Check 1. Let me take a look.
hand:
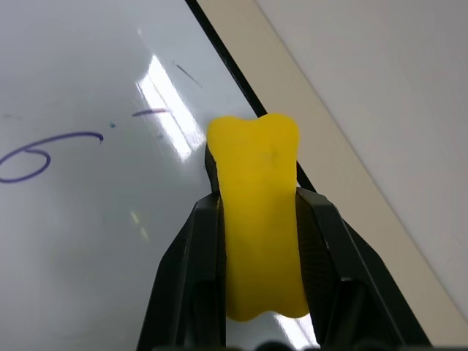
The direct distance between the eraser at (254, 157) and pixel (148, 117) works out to 55 mm.
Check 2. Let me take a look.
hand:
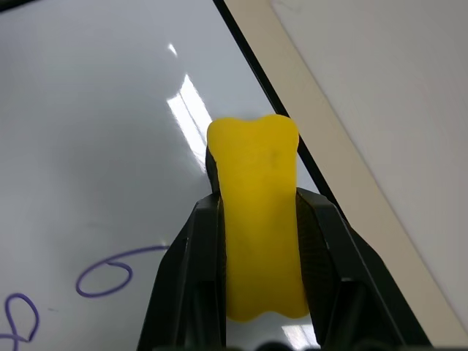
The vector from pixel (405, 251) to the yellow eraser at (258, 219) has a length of 78 mm.
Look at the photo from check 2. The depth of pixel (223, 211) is 88 mm.
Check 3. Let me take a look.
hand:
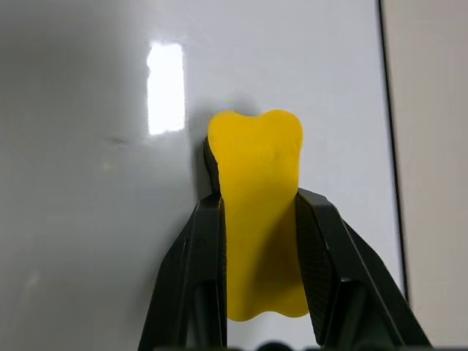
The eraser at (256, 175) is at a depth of 91 mm.
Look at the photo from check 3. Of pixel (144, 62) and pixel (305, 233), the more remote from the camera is pixel (144, 62).
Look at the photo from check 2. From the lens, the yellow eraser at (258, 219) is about 89 mm away.
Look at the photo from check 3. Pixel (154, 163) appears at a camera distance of 106 mm.
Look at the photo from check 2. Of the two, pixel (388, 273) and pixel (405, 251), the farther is pixel (405, 251).
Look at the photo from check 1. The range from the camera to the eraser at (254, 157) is 97 mm.
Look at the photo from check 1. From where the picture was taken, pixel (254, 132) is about 100 mm away.
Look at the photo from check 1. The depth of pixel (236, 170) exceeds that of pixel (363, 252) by 27 mm.
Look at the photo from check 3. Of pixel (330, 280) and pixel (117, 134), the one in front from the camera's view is pixel (330, 280).
